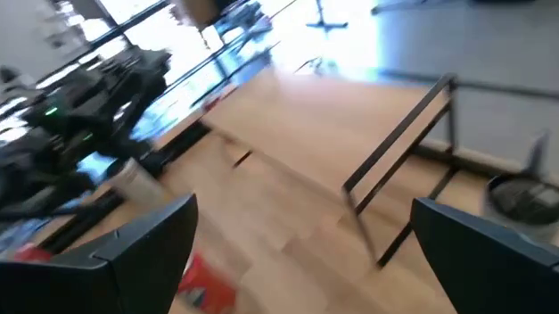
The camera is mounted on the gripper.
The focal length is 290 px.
Question: How much distance separates the camera from the shelf leg at column 388, row 144 (cm)?
Answer: roughly 31.8 cm

Question: Checking: how far is pixel column 542, row 210 from my camera right now (cm)?
Answer: roughly 36.4 cm

Question: Which would the camera see as farther away: pixel column 374, row 121 or pixel column 235, row 202?
Answer: pixel column 235, row 202

Question: Quick one: depth of pixel column 215, row 28 (cm)?
Answer: roughly 269.0 cm

Question: pixel column 104, row 246 vs pixel column 16, row 16, which is further away
Answer: pixel column 16, row 16

Question: Find the distance between pixel column 141, row 279 and the camera. Answer in cm.
Answer: roughly 6.8 cm

